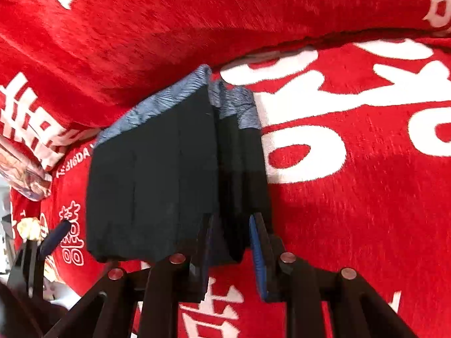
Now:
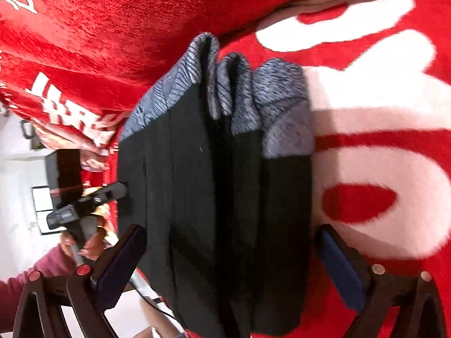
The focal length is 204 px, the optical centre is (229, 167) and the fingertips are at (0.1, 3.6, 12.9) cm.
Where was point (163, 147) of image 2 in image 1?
[168, 129]
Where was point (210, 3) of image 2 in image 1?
[204, 49]
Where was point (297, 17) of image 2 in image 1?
[248, 65]
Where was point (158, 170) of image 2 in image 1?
[160, 150]
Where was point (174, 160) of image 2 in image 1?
[182, 136]
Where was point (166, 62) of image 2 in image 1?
[151, 84]
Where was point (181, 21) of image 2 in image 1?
[182, 56]
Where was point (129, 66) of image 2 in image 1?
[120, 82]
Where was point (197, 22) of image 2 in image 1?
[194, 58]
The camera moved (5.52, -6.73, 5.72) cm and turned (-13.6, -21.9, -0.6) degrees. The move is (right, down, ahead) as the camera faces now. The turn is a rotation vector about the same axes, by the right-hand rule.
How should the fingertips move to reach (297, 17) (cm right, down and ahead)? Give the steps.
Match in image 1: (248, 65)
Lens distortion: too large to triangulate
Estimated depth ≈ 11.0 cm
Right of the camera ≈ 4.9 cm
Down from the camera ≈ -10.8 cm
From the fingertips = (right, down, depth) - fingertips = (4.9, -10.8, 11.0) - (0.1, 3.6, 12.9) = (4.8, -14.4, -1.9) cm
Between the fingers? no
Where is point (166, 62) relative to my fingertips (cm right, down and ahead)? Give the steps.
Match in image 1: (151, 84)
Lens distortion: too large to triangulate
Estimated depth ≈ 21.2 cm
Right of the camera ≈ -7.4 cm
Down from the camera ≈ -12.6 cm
From the fingertips = (right, down, depth) - fingertips = (-7.4, -12.6, 21.2) - (0.1, 3.6, 12.9) = (-7.5, -16.2, 8.3) cm
Between the fingers? no
